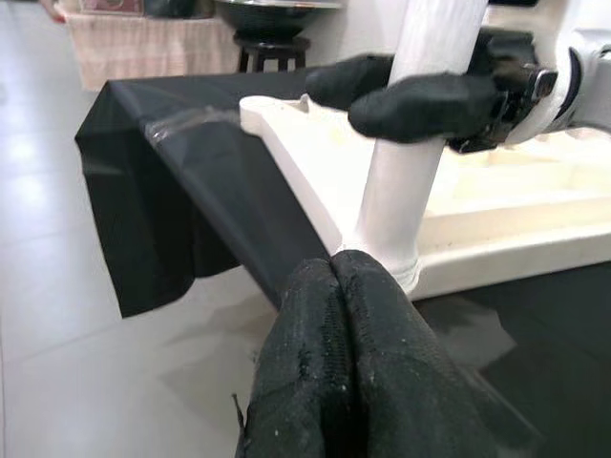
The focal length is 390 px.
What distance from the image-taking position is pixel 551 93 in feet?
0.609

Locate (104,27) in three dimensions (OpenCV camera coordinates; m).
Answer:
(-0.543, -0.547, 0.979)

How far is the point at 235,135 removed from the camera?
0.439 meters

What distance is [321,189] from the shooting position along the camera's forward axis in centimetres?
30.4

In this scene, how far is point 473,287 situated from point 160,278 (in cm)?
66.6

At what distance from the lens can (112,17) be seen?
983mm

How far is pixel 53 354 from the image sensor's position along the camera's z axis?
2.806 ft

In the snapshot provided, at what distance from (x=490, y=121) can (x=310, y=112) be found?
27.9 cm

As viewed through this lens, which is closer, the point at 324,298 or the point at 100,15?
the point at 324,298

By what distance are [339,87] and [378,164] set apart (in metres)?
0.046

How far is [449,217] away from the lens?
0.253 m

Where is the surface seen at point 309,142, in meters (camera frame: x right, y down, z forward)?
(-0.002, -0.092, 0.379)

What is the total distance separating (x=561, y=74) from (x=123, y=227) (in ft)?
2.216

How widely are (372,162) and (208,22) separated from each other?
1.157 meters

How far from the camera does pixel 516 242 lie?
0.268 meters

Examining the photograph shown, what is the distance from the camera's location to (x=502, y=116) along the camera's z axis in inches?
7.36

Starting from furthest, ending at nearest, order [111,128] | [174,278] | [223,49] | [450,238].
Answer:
[223,49]
[174,278]
[111,128]
[450,238]

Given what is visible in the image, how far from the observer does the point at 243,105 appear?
0.440m

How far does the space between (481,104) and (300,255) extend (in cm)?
15.8

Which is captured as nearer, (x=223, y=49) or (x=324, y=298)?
(x=324, y=298)

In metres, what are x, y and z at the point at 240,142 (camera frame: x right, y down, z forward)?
(-0.081, -0.104, 0.428)

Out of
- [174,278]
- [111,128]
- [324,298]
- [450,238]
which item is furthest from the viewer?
[174,278]

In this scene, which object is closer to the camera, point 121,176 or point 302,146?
point 302,146
